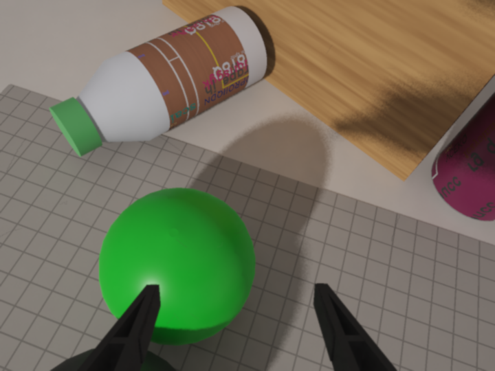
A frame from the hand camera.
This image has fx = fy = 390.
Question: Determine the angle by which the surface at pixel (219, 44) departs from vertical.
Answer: ~63°

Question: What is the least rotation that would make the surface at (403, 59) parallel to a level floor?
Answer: ~90°

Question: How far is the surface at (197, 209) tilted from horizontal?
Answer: ~23°

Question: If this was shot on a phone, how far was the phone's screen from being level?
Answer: ~31°

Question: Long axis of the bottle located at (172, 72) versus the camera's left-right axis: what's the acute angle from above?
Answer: ~40°

